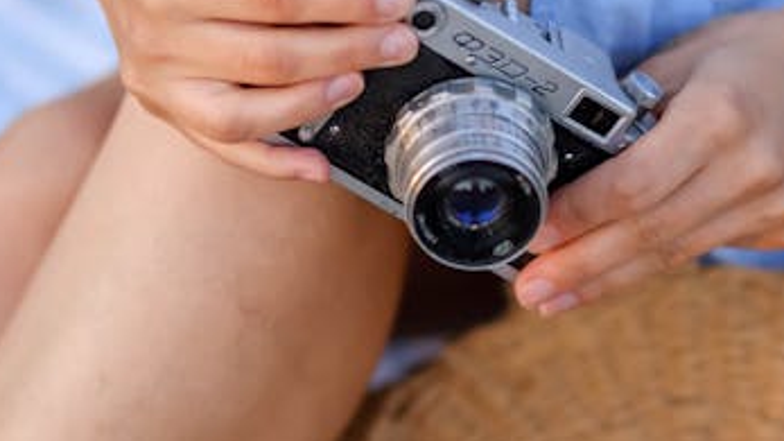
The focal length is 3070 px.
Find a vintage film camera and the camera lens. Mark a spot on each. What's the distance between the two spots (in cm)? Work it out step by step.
Vintage film camera: pixel (468, 105), depth ≈ 107.7 cm
Camera lens: pixel (471, 170), depth ≈ 107.4 cm
Gap in the image plane ≈ 2.3 cm
Depth gap = 107.7 - 107.4 = 0.3 cm
Total distance = sqrt(gap in the image plane^2 + depth gap^2) = sqrt(2.3^2 + 0.3^2) = 2.3 cm
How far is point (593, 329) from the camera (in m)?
1.33
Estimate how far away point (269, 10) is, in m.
1.05
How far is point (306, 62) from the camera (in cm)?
105.4
